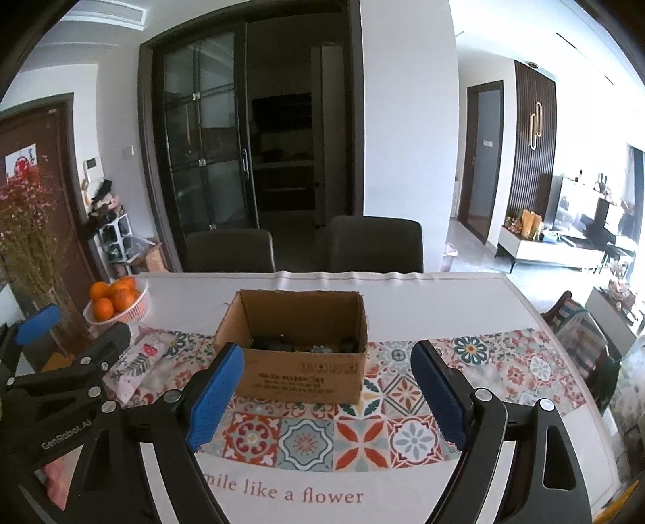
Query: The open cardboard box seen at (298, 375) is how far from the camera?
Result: 1.2 ft.
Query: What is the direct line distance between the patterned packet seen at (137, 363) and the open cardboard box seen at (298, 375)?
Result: 1.3 ft.
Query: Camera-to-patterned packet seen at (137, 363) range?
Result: 1.4 ft.
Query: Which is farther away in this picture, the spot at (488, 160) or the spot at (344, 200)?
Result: The spot at (488, 160).
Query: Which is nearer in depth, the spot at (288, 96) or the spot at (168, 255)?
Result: The spot at (168, 255).
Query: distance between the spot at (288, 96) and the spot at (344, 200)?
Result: 7.0 ft.
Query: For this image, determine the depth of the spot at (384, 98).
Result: 3.7 ft.
